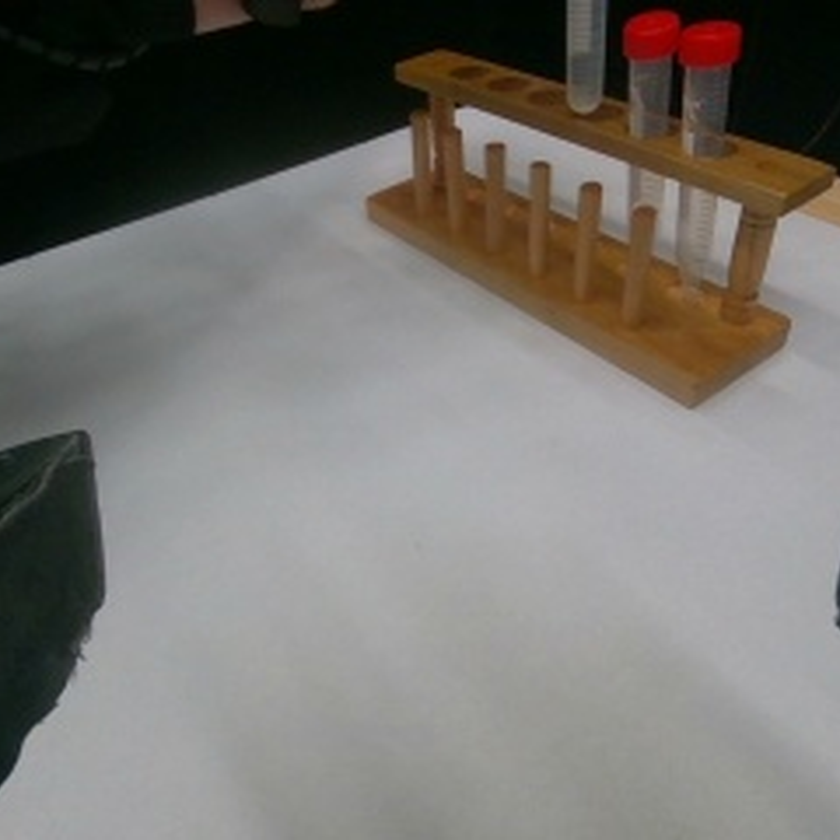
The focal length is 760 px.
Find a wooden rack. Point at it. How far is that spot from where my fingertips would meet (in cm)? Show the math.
Where the fingertips would meet: at (450, 477), depth ~ 11.2 cm
Wooden rack: at (687, 341), depth ~ 33.2 cm
Forward = object depth - fingertip depth = 33.2 - 11.2 = 22.0 cm
Right of the fingertips ~ 12.2 cm
Down from the fingertips ~ -4.3 cm
Distance = sqrt(forward**2 + right**2 + down**2) = sqrt(22.0**2 + 12.2**2 + (-4.3)**2) = 25.5 cm
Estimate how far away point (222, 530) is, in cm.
29.3
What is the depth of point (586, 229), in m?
0.334
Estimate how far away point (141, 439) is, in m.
0.337
